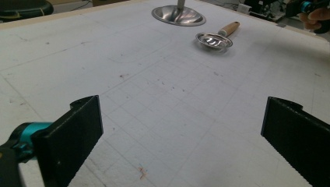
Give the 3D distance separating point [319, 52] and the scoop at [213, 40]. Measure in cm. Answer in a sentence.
A string stretched from point [319, 52] to the scoop at [213, 40] would measure 26.4 cm.
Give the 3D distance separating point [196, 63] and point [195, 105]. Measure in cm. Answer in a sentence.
A string stretched from point [196, 63] to point [195, 105] would measure 10.2 cm.
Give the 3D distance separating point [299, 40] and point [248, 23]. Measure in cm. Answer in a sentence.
A string stretched from point [299, 40] to point [248, 23] would measure 13.7 cm.
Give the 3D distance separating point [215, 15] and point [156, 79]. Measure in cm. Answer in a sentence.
A string stretched from point [215, 15] to point [156, 79] would measure 38.4 cm.
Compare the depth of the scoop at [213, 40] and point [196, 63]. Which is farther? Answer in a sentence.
Between the scoop at [213, 40] and point [196, 63], the more distant from the lens is the scoop at [213, 40].
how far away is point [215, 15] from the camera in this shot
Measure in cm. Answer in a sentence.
Point [215, 15] sits 51.0 cm from the camera.
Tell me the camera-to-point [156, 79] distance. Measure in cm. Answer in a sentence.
The distance between the lens and point [156, 79] is 24.2 cm.
